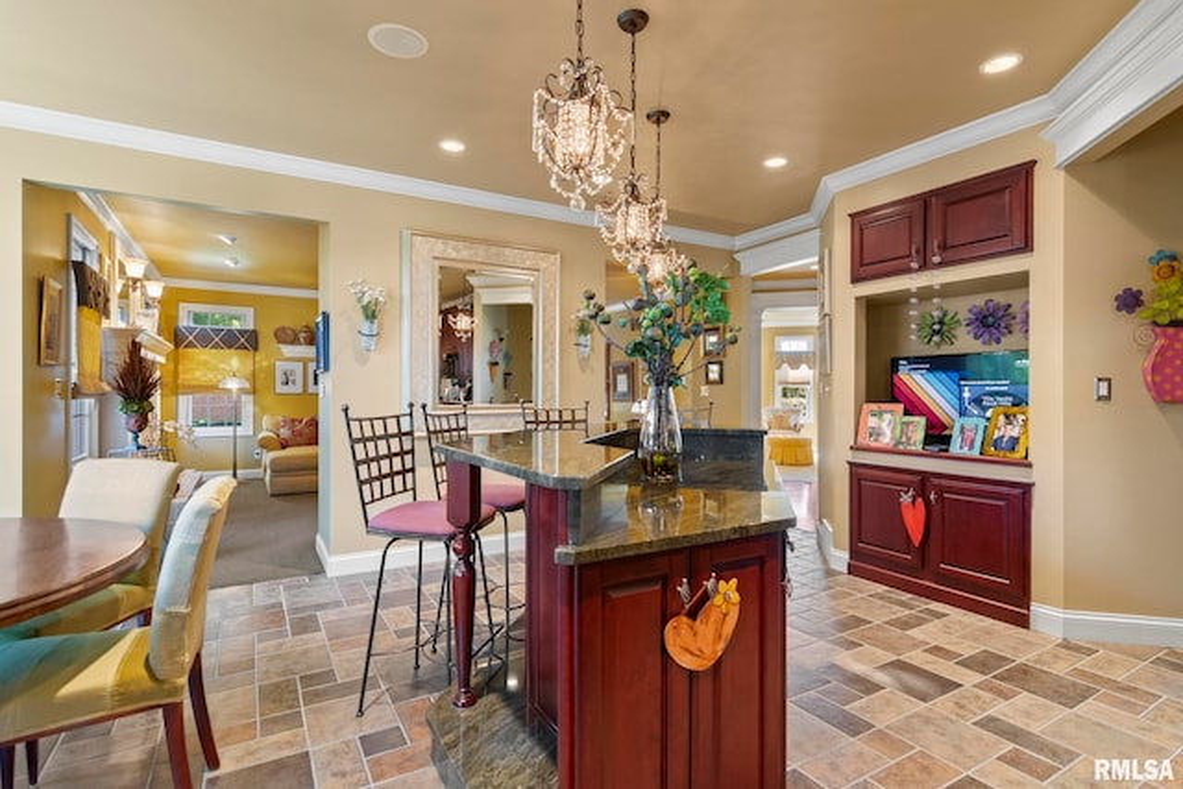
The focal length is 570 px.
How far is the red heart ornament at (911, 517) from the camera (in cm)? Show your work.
Opposite edges: (905, 494), (917, 548)
True span ≈ 35.2 cm
Span in pixels = sqrt((917 - 905)^2 + (548 - 494)^2) = 55 px
Distance = focal length * true span / span in pixels = 570 * 35.2 / 55 = 364.8 cm
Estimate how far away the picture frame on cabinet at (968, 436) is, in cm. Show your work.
Opposite edges: (968, 416), (968, 455)
True span ≈ 24.2 cm
Span in pixels = 455 - 416 = 39 px
Distance = focal length * true span / span in pixels = 570 * 24.2 / 39 = 353.7 cm
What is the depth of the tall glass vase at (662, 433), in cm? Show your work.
Opposite edges: (664, 384), (656, 481)
True span ≈ 36.2 cm
Span in pixels = sqrt((664 - 656)^2 + (481 - 384)^2) = 97 px
Distance = focal length * true span / span in pixels = 570 * 36.2 / 97 = 212.7 cm
